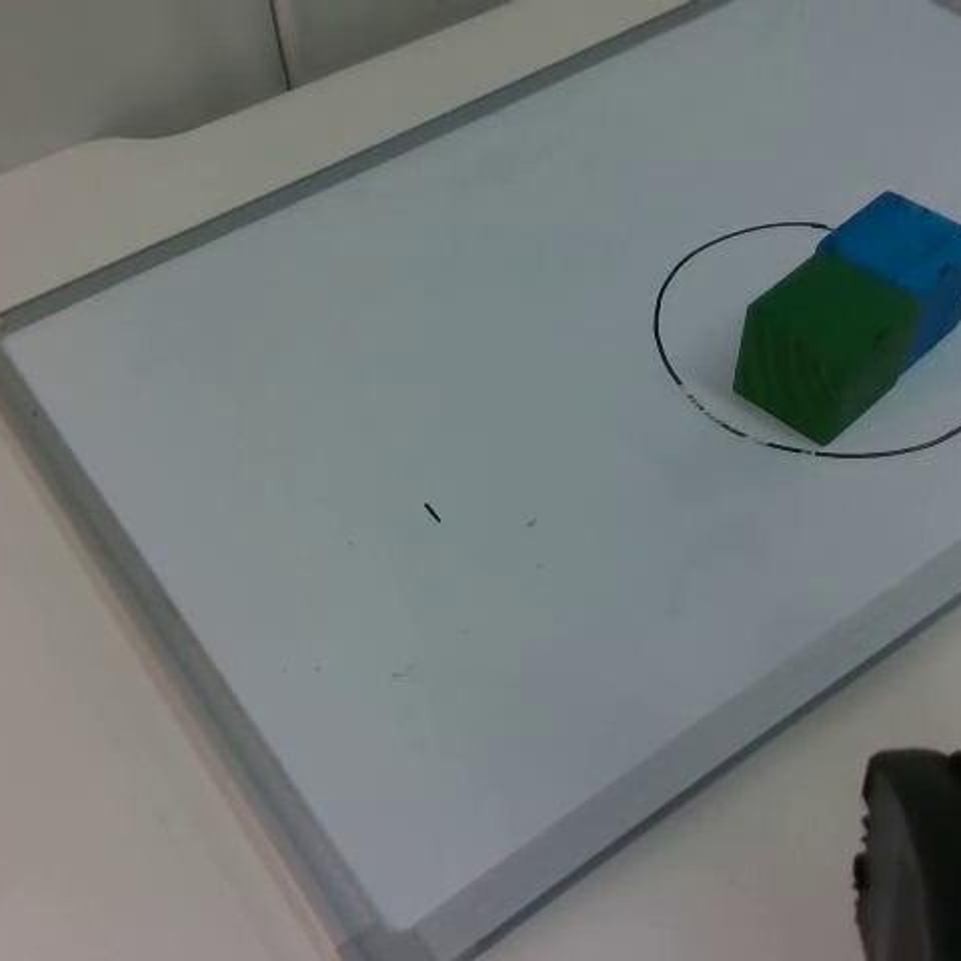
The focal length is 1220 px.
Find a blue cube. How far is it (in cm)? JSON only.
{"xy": [907, 263], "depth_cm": 50.4}
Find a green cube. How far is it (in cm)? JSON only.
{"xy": [821, 351], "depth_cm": 48.2}
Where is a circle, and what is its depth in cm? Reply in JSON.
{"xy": [665, 331], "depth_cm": 56.5}
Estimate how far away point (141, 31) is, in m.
0.702
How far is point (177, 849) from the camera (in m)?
0.415
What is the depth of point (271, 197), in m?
0.657
